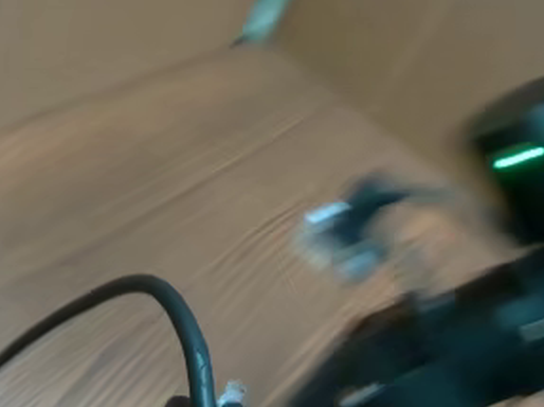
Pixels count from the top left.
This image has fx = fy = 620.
Q1. What's the distance to point (366, 354) from the camera position in cm? Digits only.
A1. 27.1

Q2. Point (480, 387) is how far from the camera in cm? Digits only.
A2. 27.8

Q3. What's the depth to point (425, 362) in cm? Digits only.
A3. 27.2

Q4. What's the distance to point (417, 377) from the camera position in cm? Digits only.
A4. 26.9

Q5. How far is point (438, 150) located from point (224, 385) in cm? Digits only.
A5. 56.9

Q6. Could you estimate how far point (438, 150) is from the camera in cm? Digits only.
A6. 95.8

Q7. Measure how far point (480, 387) and point (417, 377) are from each other. Measure in cm. Digits only.
A7. 3.1

